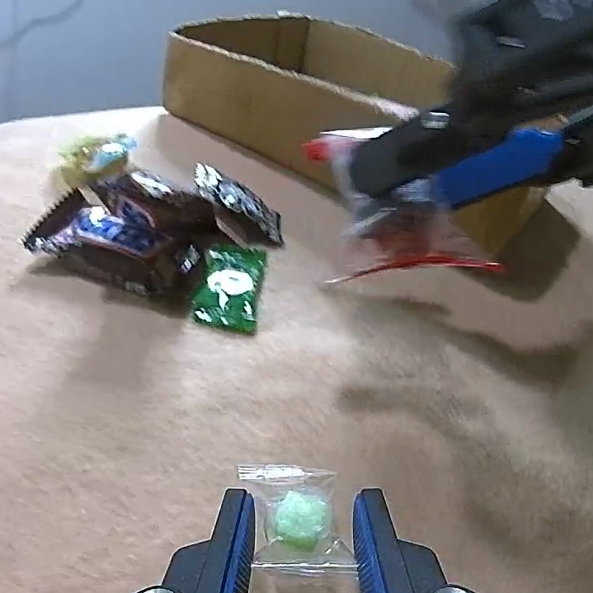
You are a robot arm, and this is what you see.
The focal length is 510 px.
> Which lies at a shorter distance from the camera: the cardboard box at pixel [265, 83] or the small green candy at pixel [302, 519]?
The small green candy is in front.
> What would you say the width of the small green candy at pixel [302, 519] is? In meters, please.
Probably around 0.013 m.
